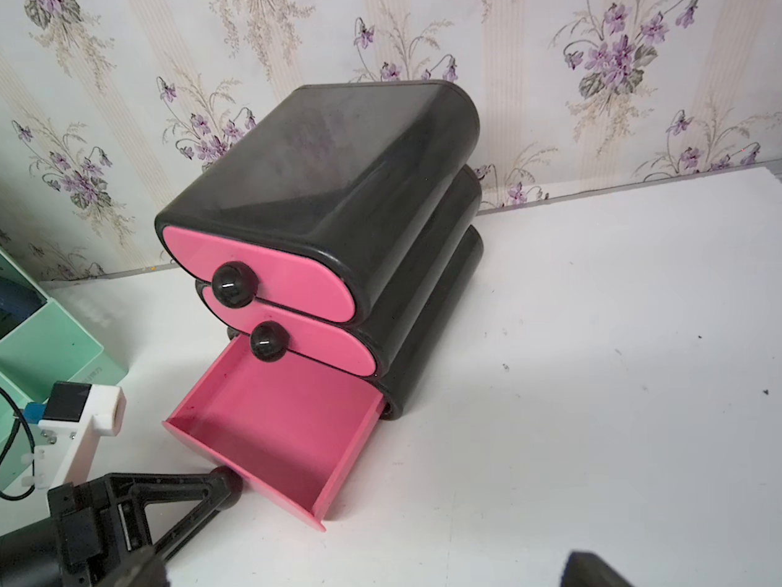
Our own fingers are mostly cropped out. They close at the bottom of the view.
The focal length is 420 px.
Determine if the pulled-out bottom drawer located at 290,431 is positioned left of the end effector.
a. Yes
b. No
a.
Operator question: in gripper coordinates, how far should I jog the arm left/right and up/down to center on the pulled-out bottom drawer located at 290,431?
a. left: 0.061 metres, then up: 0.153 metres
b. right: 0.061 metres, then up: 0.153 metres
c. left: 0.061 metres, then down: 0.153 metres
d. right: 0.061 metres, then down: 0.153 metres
c.
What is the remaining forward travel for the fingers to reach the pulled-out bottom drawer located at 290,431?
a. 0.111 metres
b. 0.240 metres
b.
